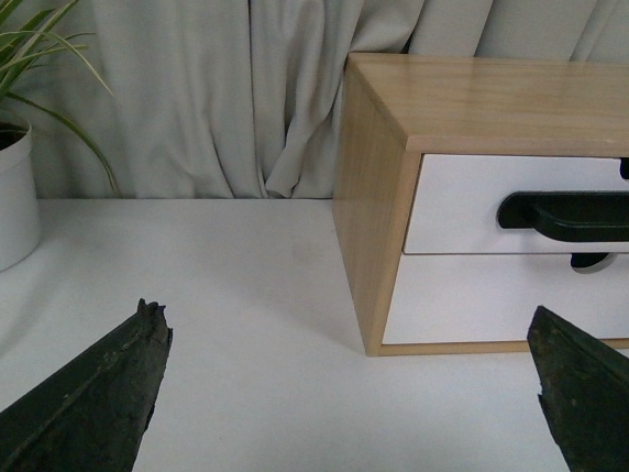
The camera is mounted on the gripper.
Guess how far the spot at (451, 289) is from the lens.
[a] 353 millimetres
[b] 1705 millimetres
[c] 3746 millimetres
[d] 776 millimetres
[a] 353 millimetres
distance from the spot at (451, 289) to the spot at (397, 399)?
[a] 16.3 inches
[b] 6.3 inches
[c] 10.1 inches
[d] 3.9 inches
[d] 3.9 inches
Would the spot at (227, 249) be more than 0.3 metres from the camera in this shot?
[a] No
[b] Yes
[b] Yes
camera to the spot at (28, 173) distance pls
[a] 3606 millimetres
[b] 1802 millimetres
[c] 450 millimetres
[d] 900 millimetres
[c] 450 millimetres
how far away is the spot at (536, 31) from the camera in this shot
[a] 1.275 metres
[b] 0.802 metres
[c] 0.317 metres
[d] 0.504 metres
[d] 0.504 metres
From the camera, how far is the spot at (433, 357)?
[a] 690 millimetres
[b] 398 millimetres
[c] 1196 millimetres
[b] 398 millimetres
